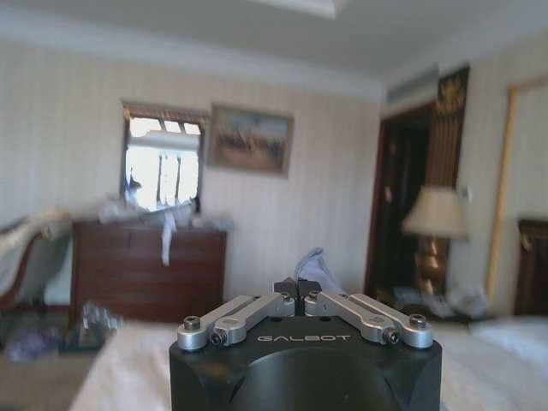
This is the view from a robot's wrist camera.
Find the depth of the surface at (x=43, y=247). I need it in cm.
236.0 cm
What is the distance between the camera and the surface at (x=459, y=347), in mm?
1321 mm
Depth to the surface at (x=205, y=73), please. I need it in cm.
315.9 cm
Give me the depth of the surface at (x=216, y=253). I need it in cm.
280.9 cm
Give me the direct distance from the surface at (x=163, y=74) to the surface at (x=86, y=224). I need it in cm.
151.3 cm
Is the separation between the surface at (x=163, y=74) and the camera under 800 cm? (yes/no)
yes
